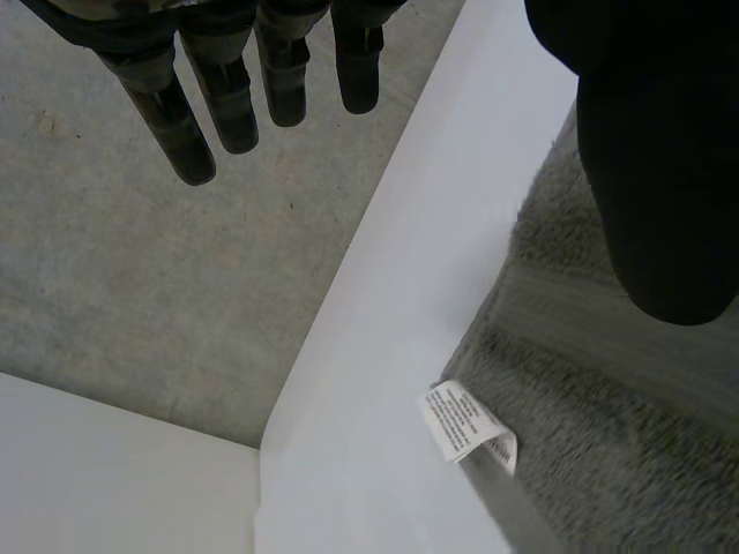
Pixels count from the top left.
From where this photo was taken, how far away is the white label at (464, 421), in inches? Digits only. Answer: 9.1
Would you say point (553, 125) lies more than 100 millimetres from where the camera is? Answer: yes
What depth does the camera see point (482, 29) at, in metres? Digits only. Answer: 0.501
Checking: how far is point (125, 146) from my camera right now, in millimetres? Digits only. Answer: 577
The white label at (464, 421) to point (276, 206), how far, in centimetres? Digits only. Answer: 47.9
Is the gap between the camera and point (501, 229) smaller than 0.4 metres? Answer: yes
